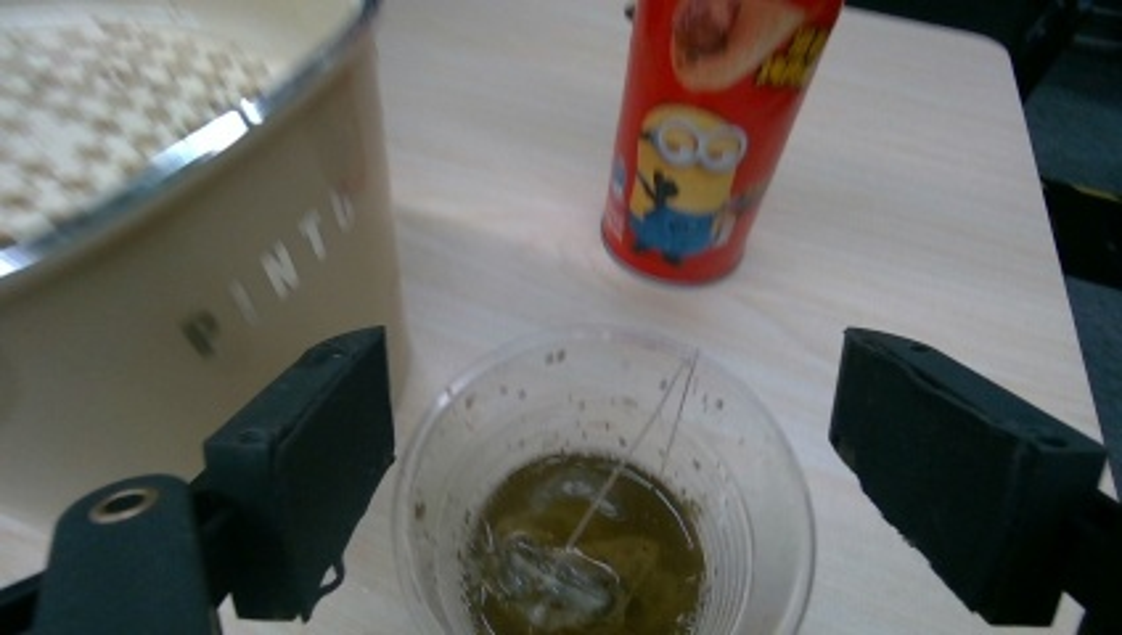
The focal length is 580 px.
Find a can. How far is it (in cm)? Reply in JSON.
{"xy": [726, 54], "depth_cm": 17.4}
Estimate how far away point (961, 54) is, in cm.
41.1
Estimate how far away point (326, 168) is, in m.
0.131
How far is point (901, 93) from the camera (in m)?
0.371
